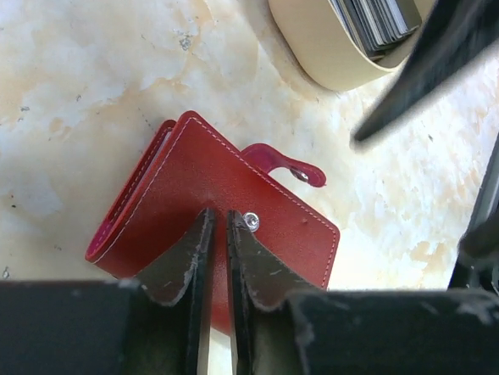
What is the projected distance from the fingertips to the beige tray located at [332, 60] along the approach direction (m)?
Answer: ~0.111 m
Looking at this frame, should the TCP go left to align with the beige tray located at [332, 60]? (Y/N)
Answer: N
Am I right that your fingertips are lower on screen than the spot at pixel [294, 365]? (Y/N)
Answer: N
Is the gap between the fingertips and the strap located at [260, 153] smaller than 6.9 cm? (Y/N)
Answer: Y
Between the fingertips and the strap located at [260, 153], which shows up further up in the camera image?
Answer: the strap located at [260, 153]
